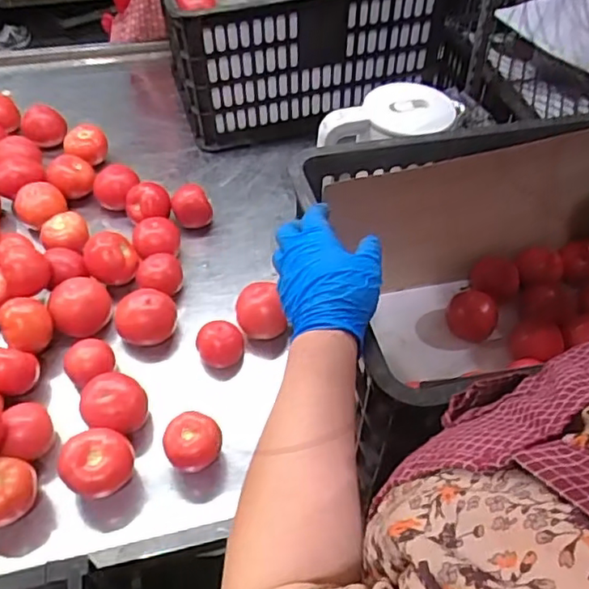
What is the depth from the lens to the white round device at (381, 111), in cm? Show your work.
Opposite edges: (319, 123), (465, 107)
Actual size across the line of sight ≈ 20.1 cm
Apparent size = √((465 − 319)² + (123 − 107)²) = 147 px
Focal length ≈ 600 px
Depth = focal length × actual size ÷ apparent size = 600 × 20.1 ÷ 147 = 82.0 cm
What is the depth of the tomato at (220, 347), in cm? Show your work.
Opposite edges: (220, 320), (220, 369)
Actual size across the line of sight ≈ 6.6 cm
Apparent size = 369 − 320 = 49 px
Depth = focal length × actual size ÷ apparent size = 600 × 6.6 ÷ 49 = 80.8 cm
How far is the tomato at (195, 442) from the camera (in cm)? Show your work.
Opposite edges: (192, 411), (192, 472)
Actual size across the line of sight ≈ 7.3 cm
Apparent size = 472 − 411 = 61 px
Depth = focal length × actual size ÷ apparent size = 600 × 7.3 ÷ 61 = 71.8 cm
